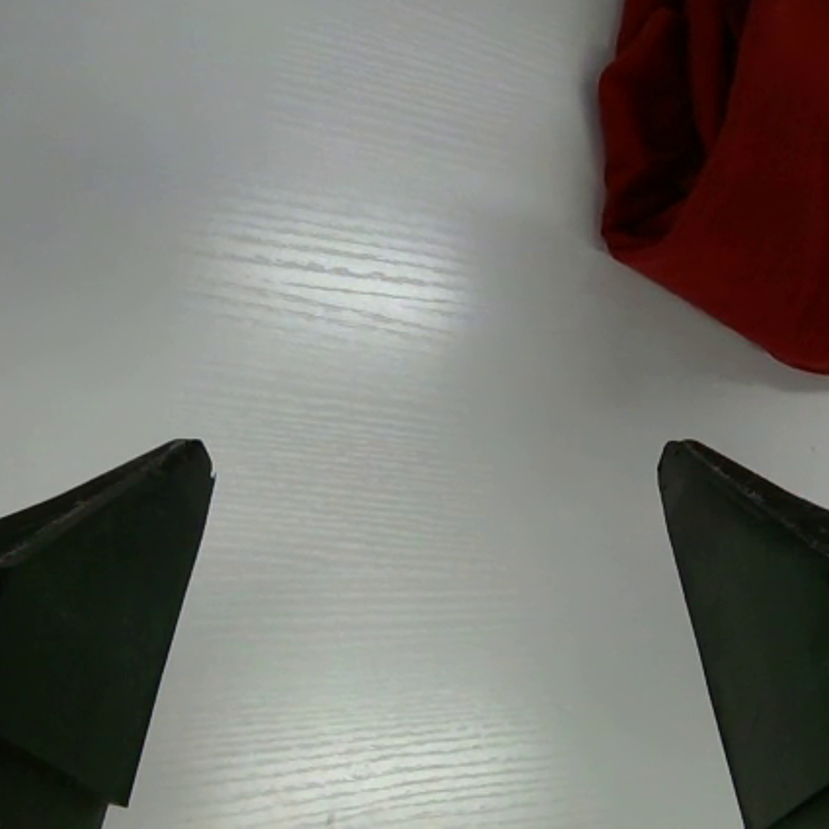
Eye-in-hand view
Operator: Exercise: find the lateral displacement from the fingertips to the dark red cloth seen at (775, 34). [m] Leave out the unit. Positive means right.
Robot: +0.131
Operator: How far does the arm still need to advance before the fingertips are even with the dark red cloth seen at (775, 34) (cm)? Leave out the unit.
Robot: 21.2
